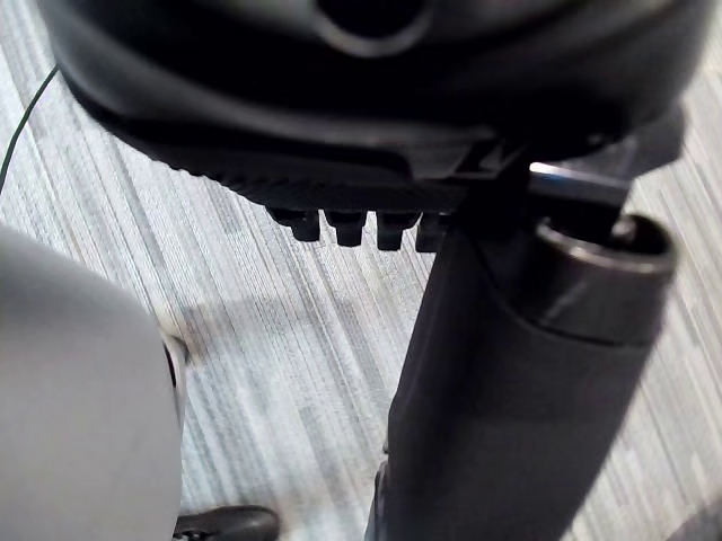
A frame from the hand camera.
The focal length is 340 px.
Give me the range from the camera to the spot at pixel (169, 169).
roughly 540 millimetres

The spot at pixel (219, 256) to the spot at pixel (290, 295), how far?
roughly 129 millimetres

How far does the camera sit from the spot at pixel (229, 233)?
roughly 553 millimetres

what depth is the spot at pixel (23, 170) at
roughly 481 millimetres

